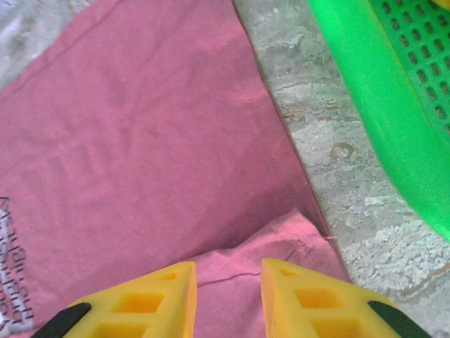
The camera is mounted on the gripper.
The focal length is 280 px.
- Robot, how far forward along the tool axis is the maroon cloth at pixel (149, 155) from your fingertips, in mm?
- 145 millimetres
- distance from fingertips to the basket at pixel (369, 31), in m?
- 0.091 metres
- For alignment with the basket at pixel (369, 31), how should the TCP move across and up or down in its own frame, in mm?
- right: 45 millimetres; up: 75 millimetres
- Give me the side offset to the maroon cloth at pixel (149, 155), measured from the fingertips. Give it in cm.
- left: 6.5 centimetres
